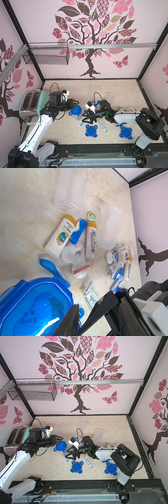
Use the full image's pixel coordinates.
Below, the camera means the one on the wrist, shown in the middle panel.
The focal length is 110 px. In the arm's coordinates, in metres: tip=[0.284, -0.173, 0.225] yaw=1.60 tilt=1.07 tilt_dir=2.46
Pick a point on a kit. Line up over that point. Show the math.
Kit: pixel (28, 320)
Where the gripper would land: (52, 300)
Offset right in the picture: about -0.024 m
Offset up in the picture: about -0.015 m
Picture right, in the arm's axes = (cos(yaw), sin(yaw)) = (cos(1.60), sin(1.60)) = (-0.029, 1.000)
Picture up, in the arm's axes = (-sin(yaw), cos(yaw)) = (-1.000, -0.029)
Move = offset right * picture right + offset up * picture up = -0.024 * (-0.029, 1.000) + (-0.015) * (-1.000, -0.029) = (0.016, -0.024) m
Target = tip + move = (0.284, -0.173) + (0.016, -0.024) = (0.300, -0.197) m
Distance to move = sqrt(0.016^2 + (-0.024)^2) = 0.029 m
Already lined up (within 0.02 m)? 0.029 >= 0.02, so no
